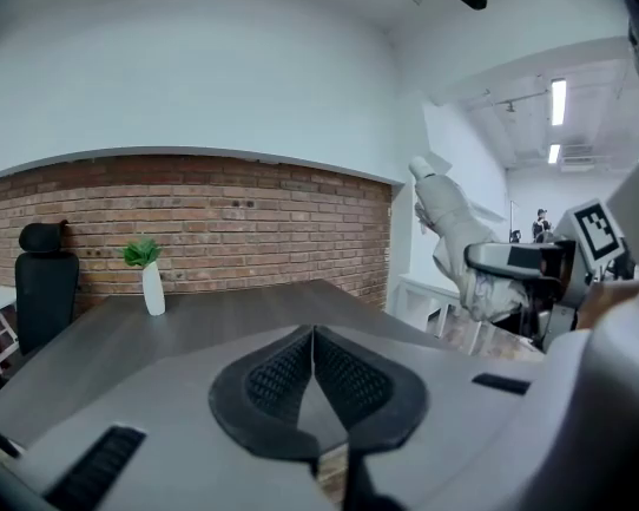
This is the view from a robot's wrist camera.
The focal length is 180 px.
Taking depth into account, what's the distance between the spot at x=449, y=214 and the point at x=370, y=264?

About 1.150 m, straight-line.

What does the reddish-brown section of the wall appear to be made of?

Brick

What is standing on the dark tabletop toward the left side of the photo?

A white vase holding green leaves is standing on the dark tabletop.

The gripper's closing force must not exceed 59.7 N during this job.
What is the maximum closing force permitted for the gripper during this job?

59.7 N

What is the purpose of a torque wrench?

A torque wrench is used to tighten a fastener to a specified torque.

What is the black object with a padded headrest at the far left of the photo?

It is an office chair.

